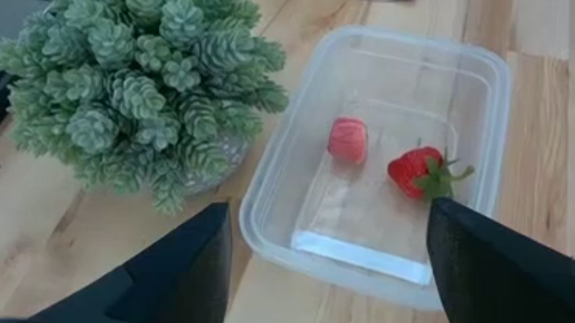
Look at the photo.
Would the gripper have to move left or right to meet the red toy strawberry at (424, 172)? Tell me briefly. -> Pretty sure it's right.
Compute the distance along the gripper's forward axis from the finger tips to the red toy strawberry at (424, 172). Tell me briefly. -> The red toy strawberry at (424, 172) is 174 millimeters ahead.
